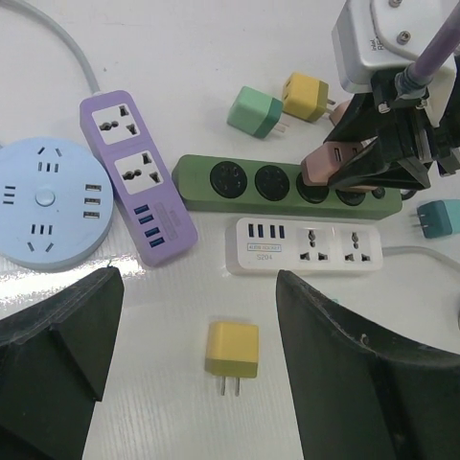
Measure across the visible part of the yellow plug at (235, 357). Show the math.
Real size ≈ 4.5 cm
Edge pixels: (205, 357), (258, 357)
Apparent size = 258 − 205 = 53 px
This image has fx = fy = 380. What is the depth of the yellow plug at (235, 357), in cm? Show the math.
Distance = focal length × real size ÷ apparent size = 380 × 4.5 ÷ 53 = 32.3 cm
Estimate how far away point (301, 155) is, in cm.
41.7
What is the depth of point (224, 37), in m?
0.427
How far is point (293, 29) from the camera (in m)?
0.460
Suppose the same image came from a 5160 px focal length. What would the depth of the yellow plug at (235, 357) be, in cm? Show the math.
Distance = focal length × real size ÷ apparent size = 5160 × 4.5 ÷ 53 = 438.1 cm
